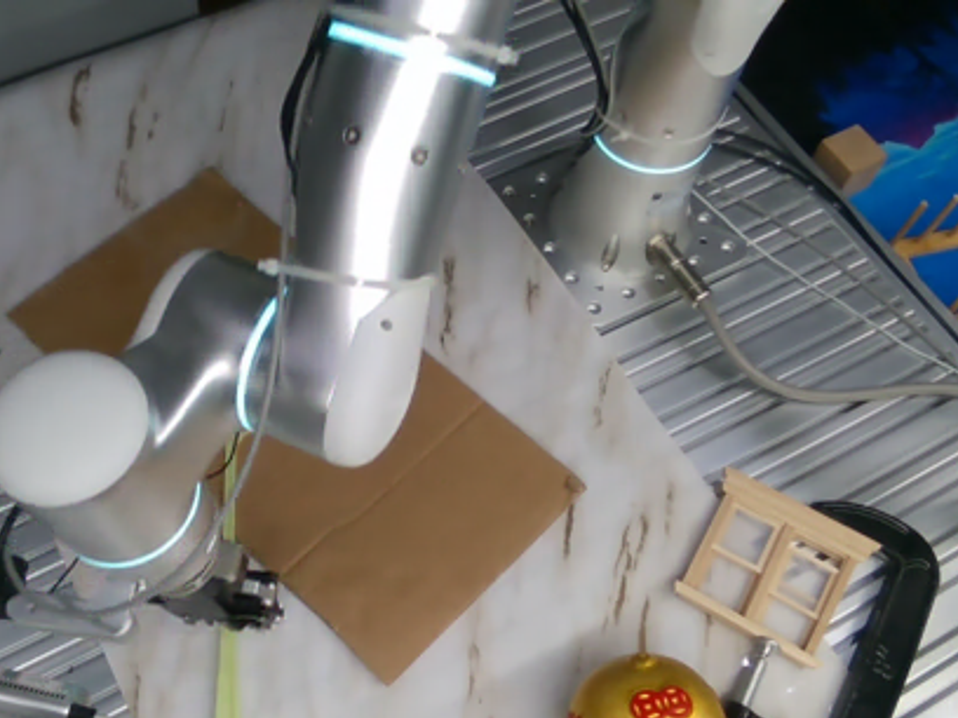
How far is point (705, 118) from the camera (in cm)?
102.3
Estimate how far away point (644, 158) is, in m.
1.063
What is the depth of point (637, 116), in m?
1.025
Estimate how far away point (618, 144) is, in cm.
106.6
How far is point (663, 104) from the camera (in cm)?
100.1
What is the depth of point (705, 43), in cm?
92.3
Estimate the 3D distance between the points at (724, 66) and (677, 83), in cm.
4.2
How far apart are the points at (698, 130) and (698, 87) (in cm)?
6.2
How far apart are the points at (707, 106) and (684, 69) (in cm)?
6.2
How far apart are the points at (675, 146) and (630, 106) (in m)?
0.063
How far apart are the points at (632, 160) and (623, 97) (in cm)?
7.1
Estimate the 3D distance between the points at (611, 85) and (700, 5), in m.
0.152
